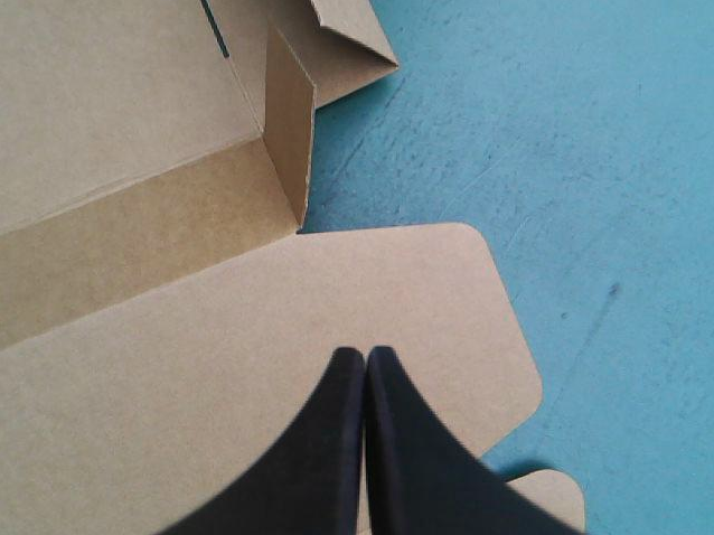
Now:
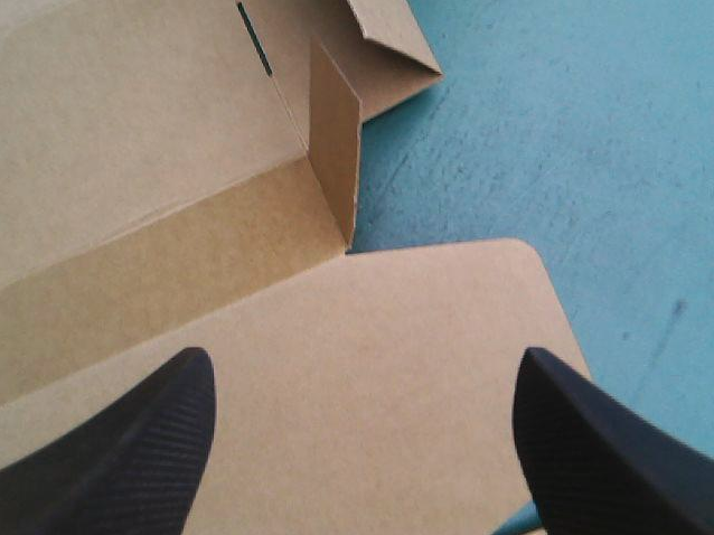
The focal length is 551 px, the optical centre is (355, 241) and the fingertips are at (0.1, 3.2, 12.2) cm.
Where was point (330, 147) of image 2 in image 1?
[285, 130]
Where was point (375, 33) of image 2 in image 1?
[332, 22]
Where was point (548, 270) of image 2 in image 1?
[494, 253]
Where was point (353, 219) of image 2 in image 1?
[305, 200]
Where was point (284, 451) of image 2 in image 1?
[230, 422]
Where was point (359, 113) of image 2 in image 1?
[314, 99]
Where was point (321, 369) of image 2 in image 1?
[270, 343]
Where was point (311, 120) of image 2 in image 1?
[267, 103]
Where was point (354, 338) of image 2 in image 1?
[303, 314]
